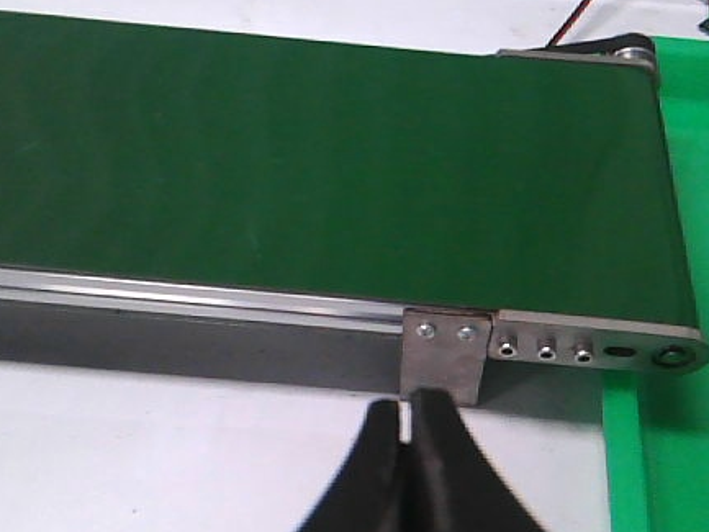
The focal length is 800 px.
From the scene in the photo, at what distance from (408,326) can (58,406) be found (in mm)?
155

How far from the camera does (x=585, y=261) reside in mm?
306

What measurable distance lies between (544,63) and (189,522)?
25.4cm

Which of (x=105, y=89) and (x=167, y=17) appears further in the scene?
(x=167, y=17)

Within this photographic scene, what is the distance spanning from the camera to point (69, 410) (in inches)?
13.65

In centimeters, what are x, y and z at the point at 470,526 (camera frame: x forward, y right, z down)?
(7.9, 1.1, 2.5)

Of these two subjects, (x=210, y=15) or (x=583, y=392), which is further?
(x=210, y=15)

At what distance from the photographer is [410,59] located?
376 millimetres

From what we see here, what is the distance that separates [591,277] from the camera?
0.302 metres

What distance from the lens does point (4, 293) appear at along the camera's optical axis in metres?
0.312

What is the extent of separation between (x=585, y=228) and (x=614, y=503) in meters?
0.104

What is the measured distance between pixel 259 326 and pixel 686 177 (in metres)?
0.250

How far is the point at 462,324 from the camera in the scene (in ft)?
0.973

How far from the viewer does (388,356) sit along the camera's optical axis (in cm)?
35.1

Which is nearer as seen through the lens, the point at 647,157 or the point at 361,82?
the point at 647,157

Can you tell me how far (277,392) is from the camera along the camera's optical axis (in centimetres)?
35.2

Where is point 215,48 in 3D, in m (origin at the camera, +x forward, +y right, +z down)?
(0.379, -0.065, -0.102)
